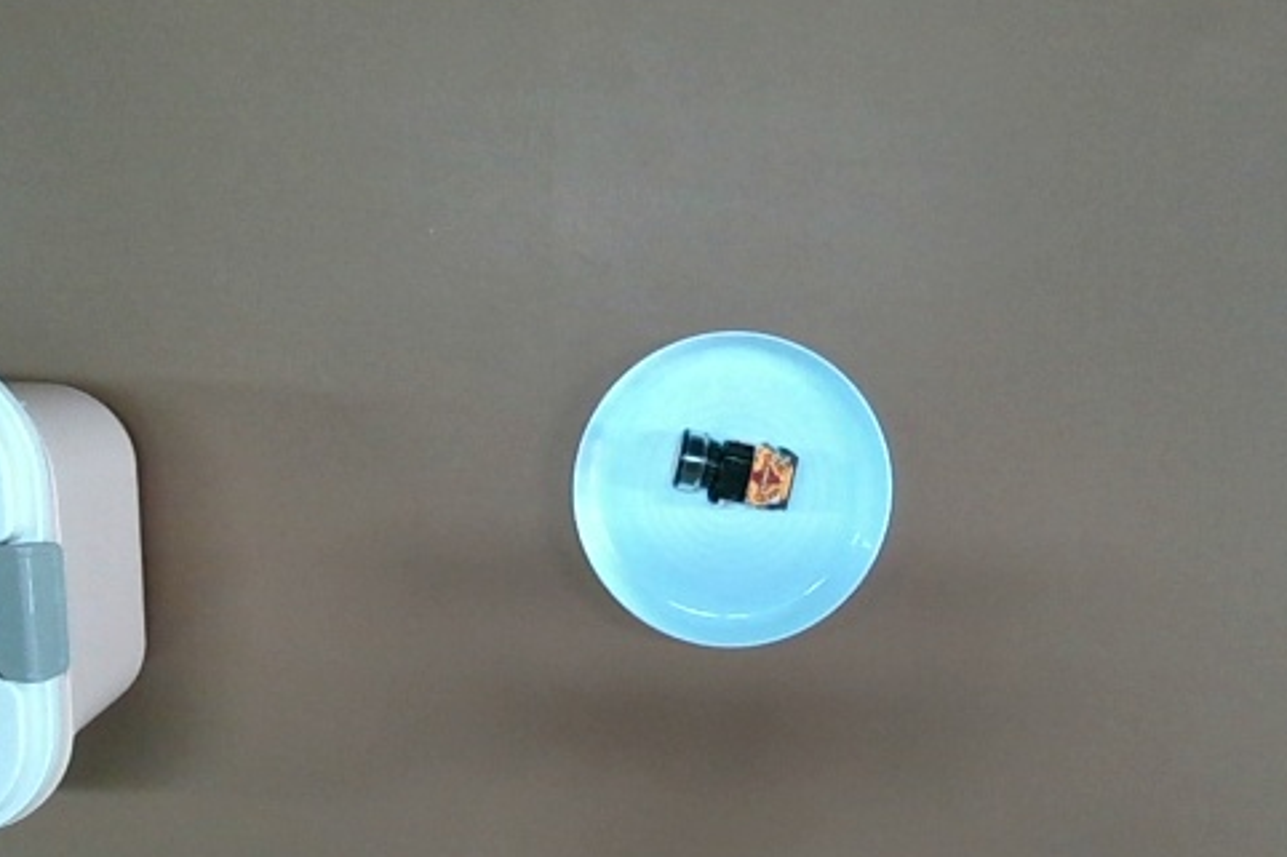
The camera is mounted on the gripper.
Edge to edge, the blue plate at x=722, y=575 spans 0.184 meters.
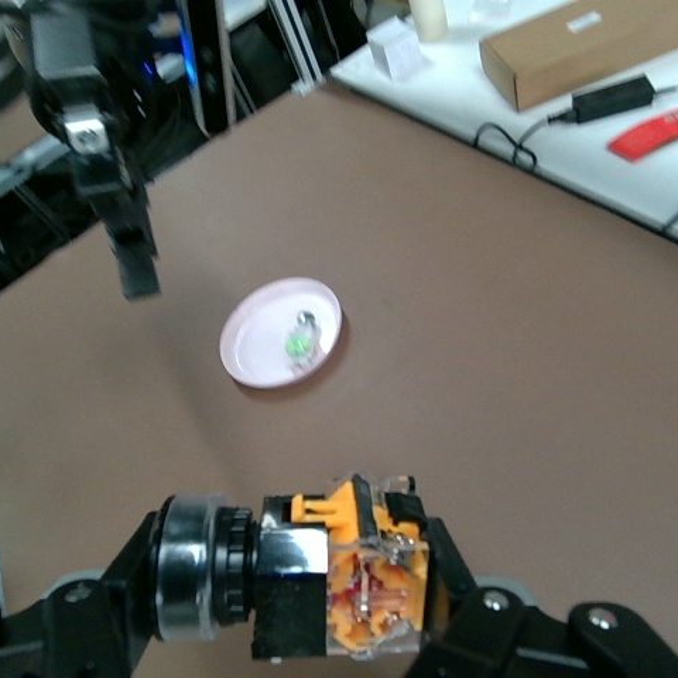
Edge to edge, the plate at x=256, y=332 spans 0.186 meters.
